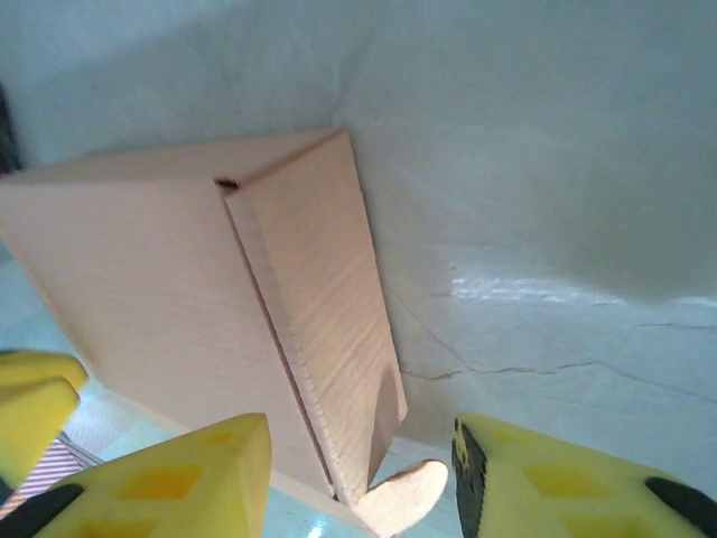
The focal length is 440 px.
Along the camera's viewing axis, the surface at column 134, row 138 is 166 millimetres out.
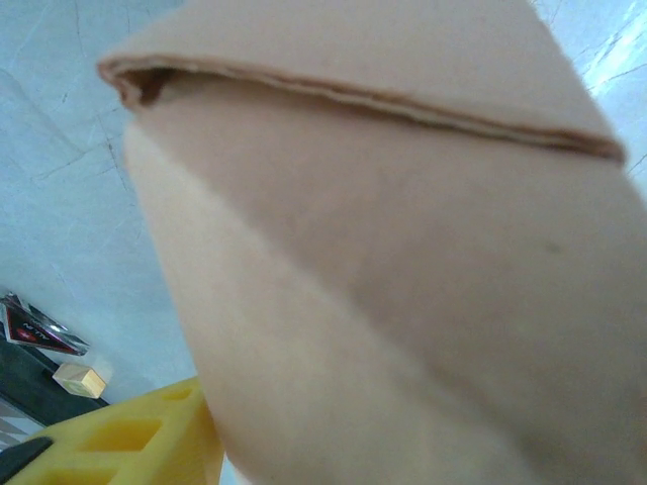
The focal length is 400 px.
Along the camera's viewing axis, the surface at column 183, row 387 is 82 millimetres out.
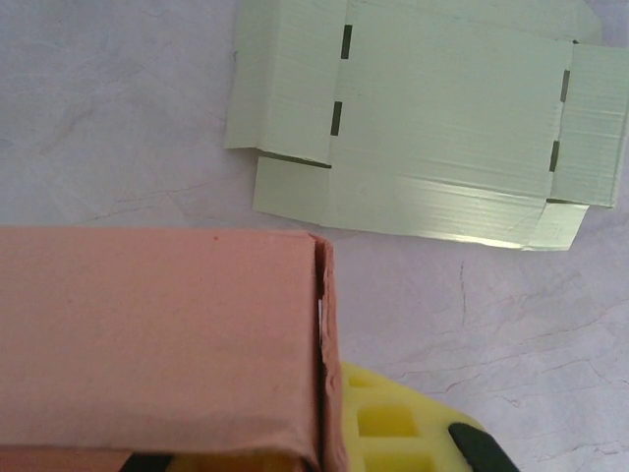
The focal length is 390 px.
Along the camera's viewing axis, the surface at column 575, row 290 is 281 millimetres out.
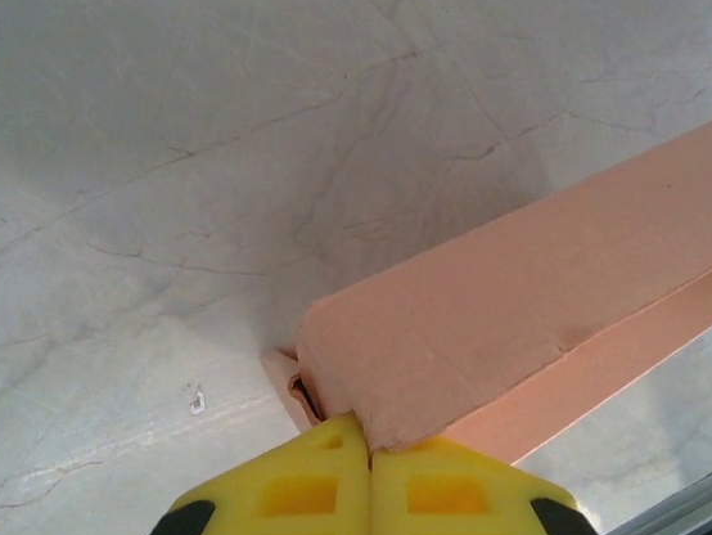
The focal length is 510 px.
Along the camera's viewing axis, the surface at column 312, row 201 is 195 millimetres out.
